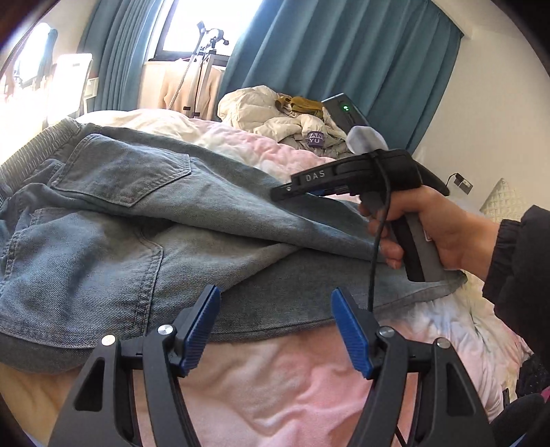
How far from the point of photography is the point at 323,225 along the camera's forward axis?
23.9 centimetres

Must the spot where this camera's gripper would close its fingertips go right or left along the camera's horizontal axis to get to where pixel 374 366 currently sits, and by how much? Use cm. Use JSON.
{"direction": "right", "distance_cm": 3.7}

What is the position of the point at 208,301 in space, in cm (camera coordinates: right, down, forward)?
(-3.3, 3.3, 9.9)

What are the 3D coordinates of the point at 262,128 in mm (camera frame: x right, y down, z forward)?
(-56, -515, 927)

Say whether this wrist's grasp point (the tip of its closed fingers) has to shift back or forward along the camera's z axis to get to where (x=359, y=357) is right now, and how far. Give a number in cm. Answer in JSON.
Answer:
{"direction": "back", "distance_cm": 5.9}

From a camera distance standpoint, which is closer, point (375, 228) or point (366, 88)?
point (375, 228)

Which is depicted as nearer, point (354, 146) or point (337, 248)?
point (354, 146)

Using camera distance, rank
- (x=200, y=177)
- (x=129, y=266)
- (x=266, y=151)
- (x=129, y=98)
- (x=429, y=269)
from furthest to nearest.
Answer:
(x=129, y=98) → (x=266, y=151) → (x=200, y=177) → (x=429, y=269) → (x=129, y=266)

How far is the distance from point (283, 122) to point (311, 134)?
0.162 m

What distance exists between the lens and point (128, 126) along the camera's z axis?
0.332 meters

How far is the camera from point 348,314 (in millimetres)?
91

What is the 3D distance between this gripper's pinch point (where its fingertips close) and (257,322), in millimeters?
51

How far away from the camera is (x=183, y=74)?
86.6 centimetres

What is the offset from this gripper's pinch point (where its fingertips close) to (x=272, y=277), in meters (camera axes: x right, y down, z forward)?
(-0.002, 0.006, 0.067)

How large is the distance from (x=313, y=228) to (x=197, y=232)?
12.0 cm

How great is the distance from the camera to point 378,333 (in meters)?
0.072

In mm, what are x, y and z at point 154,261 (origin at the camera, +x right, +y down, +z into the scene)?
(-93, 20, 143)

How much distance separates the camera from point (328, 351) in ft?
0.582

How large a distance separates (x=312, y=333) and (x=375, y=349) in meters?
0.126

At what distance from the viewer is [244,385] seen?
0.418ft

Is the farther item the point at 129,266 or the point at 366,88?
the point at 366,88

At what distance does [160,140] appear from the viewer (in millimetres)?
239

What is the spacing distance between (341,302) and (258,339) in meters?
0.090

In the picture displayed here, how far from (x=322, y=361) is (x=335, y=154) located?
3.471 ft

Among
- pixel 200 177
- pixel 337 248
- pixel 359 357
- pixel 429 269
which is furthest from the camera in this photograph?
pixel 337 248

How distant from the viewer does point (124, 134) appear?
224mm

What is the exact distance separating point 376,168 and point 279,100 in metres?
1.143
